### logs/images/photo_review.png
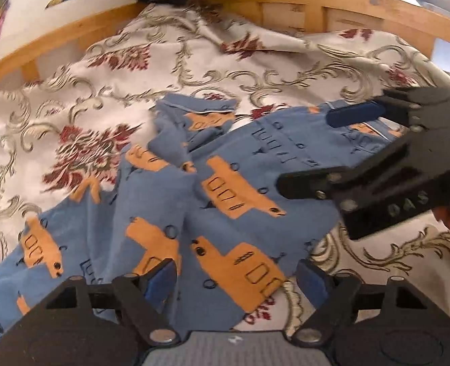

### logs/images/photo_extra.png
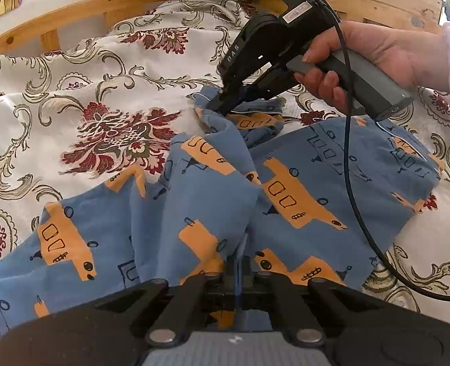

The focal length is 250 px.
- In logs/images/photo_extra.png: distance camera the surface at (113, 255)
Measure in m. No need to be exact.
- 0.18 meters.
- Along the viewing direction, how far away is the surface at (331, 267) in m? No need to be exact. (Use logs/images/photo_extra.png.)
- 0.16 meters.
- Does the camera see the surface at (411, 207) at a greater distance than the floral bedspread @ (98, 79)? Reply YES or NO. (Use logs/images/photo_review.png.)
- NO.
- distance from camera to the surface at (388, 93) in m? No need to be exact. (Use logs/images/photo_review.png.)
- 0.18 meters.
